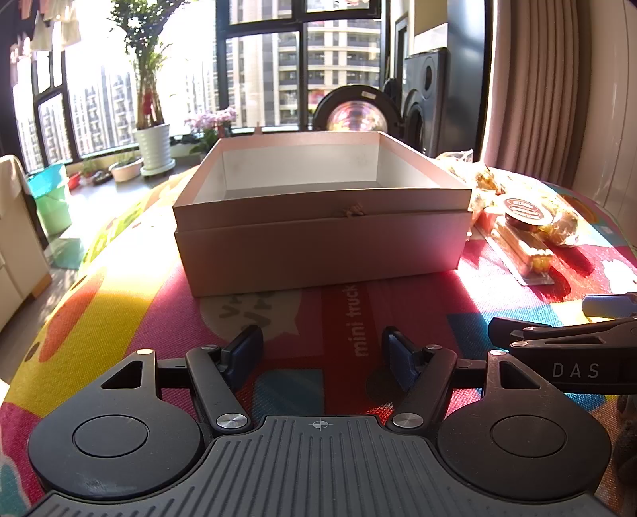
the depth at the surface at [286, 280]?
1. 22 in 2. 5 in 3. 13 in 4. 8 in
Answer: 4. 8 in
Between the surface at [186, 153] and the surface at [484, 491], which is further from where the shot was taken?
1. the surface at [186, 153] 2. the surface at [484, 491]
Answer: 1. the surface at [186, 153]
What's the distance between the surface at [439, 292] and the surface at [484, 491]?
1. 4 in 2. 7 in
Answer: 2. 7 in
What's the depth to the surface at [201, 36]?
1. 74 in 2. 46 in
Answer: 1. 74 in
What's the distance from my viewpoint to the surface at [556, 163]?
1. 12 in 2. 23 in
Answer: 2. 23 in
